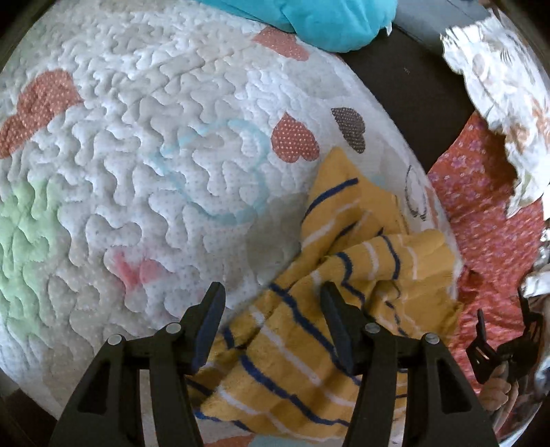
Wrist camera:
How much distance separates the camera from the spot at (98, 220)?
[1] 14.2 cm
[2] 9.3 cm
2
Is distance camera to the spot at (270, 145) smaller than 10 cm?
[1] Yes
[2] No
2
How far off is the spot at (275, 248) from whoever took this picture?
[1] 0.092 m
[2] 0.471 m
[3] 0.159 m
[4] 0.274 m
3
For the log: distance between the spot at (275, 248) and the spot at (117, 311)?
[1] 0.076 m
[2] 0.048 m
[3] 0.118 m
3
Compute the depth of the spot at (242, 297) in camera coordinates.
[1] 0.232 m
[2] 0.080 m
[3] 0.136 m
3
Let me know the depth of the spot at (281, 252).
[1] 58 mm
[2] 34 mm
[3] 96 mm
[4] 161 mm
4
